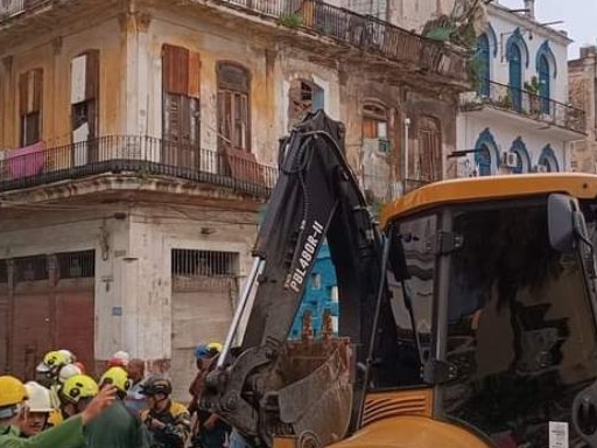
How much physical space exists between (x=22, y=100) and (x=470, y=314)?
20.5 m

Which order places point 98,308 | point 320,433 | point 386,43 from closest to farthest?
point 320,433 < point 98,308 < point 386,43

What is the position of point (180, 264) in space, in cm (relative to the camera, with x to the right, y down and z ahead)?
(-263, 91, 2113)

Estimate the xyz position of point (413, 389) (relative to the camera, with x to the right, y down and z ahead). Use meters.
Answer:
(0.63, 0.91, 5.11)

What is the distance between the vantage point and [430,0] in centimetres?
2826

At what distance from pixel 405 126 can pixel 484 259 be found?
2170 cm

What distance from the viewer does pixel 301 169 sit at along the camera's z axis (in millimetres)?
6258

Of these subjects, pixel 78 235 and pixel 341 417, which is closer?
pixel 341 417

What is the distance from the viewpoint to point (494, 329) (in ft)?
15.8

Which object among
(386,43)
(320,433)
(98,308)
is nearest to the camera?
(320,433)

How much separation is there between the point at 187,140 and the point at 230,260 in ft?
9.68

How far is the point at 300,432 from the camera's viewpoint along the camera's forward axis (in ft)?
19.4

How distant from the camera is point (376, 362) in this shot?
17.7ft

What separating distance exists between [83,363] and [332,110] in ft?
29.1

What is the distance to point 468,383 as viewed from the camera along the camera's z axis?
15.9ft

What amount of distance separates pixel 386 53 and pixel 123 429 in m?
18.8

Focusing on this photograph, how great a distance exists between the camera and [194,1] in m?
21.0

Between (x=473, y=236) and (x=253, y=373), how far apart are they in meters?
1.93

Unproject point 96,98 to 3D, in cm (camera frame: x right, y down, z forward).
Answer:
(-450, -279, 2150)

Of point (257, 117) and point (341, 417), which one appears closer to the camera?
point (341, 417)

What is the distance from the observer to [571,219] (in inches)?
163

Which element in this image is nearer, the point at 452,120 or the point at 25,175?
the point at 25,175

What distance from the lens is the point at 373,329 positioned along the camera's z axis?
214 inches
